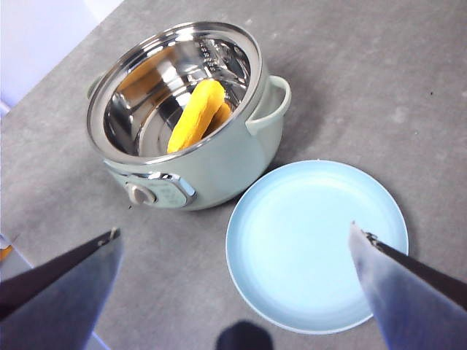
> When the gripper slides sideways to push the yellow corn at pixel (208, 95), which side of the gripper trails, left or right, from the camera's view?
Right.
> Scanning the camera image from right to left, does the yellow corn show up later than the gripper?
Yes.
